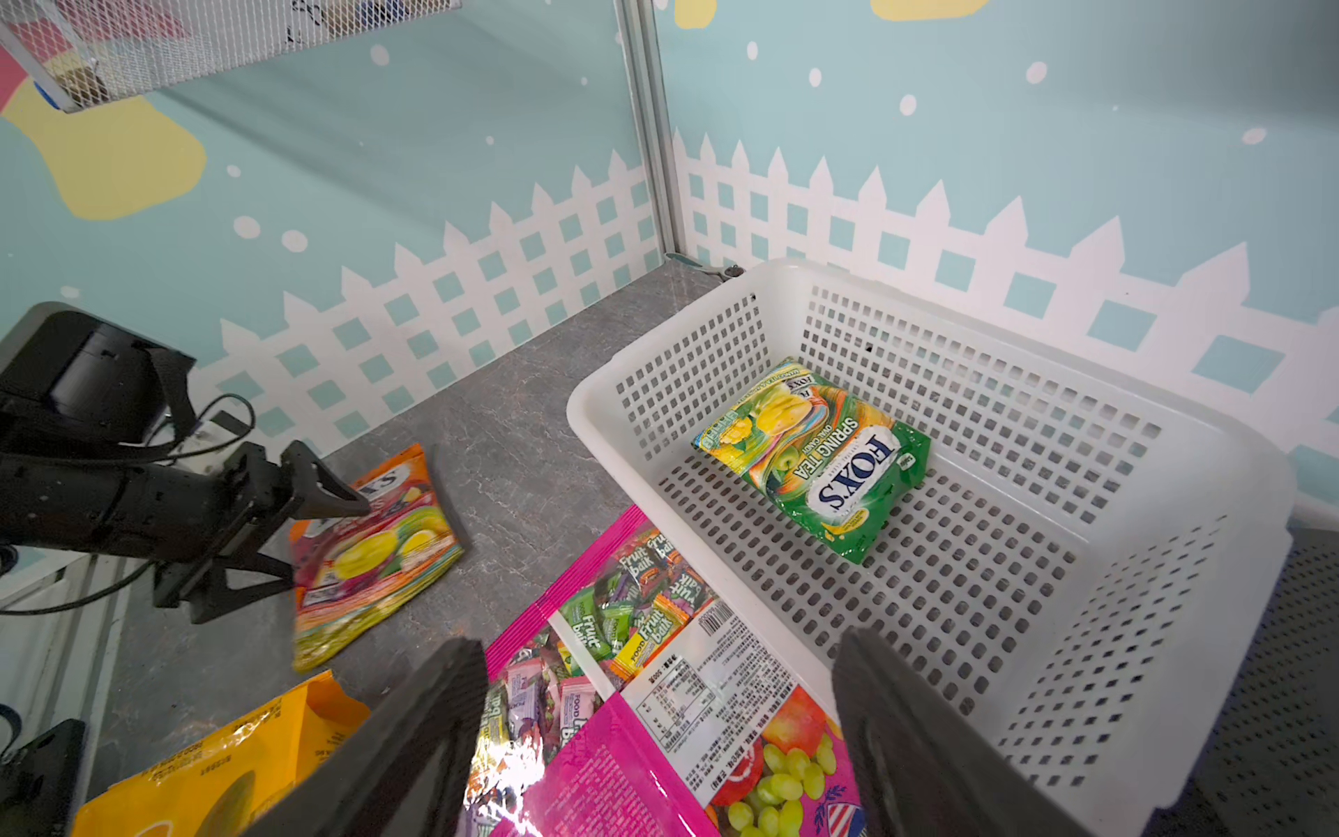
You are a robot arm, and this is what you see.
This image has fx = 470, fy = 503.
the green-yellow bag located at (819, 455) or the big magenta bag located at (602, 783) nearer to camera
Tell me briefly.
Answer: The big magenta bag is nearer.
Would you mind estimating how wide the green-yellow bag located at (819, 455) is? Measure in mm. Tell me briefly.
Answer: Looks like 151 mm.
